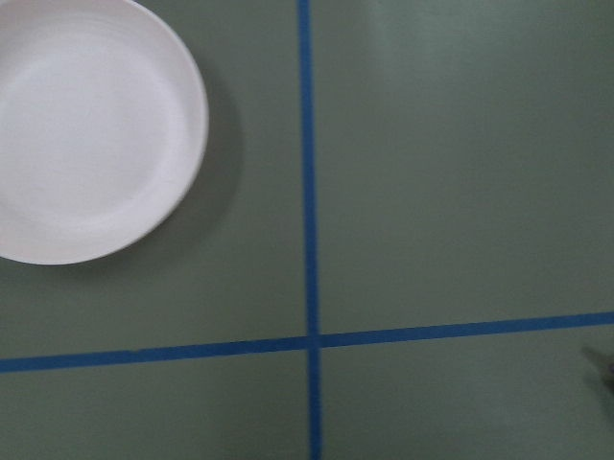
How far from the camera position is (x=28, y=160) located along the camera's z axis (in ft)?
1.080

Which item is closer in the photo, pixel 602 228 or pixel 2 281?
pixel 2 281

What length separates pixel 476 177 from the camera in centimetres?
35.9

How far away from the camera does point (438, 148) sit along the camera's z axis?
1.174ft

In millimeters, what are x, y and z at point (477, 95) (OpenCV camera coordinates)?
(139, -111, 362)

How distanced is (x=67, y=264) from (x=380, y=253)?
0.779ft

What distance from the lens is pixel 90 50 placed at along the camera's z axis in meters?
0.336

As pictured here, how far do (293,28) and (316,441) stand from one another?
0.323 metres

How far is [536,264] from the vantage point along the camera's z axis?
36.0 centimetres

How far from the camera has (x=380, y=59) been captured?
14.08 inches

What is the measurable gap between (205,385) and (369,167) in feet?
0.691

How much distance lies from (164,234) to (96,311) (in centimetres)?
7.7

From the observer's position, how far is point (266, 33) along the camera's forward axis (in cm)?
35.1

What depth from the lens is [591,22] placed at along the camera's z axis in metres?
0.374

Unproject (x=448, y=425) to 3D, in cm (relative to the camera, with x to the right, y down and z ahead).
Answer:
(11.1, 15.3, 34.9)

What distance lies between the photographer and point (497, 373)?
0.354m

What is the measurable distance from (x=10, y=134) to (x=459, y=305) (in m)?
0.366

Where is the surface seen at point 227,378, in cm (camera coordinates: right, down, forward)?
(-6.0, 11.1, 33.8)

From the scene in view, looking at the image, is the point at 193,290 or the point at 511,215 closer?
the point at 193,290

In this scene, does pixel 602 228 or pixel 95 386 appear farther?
pixel 602 228

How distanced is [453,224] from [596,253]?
0.123 meters
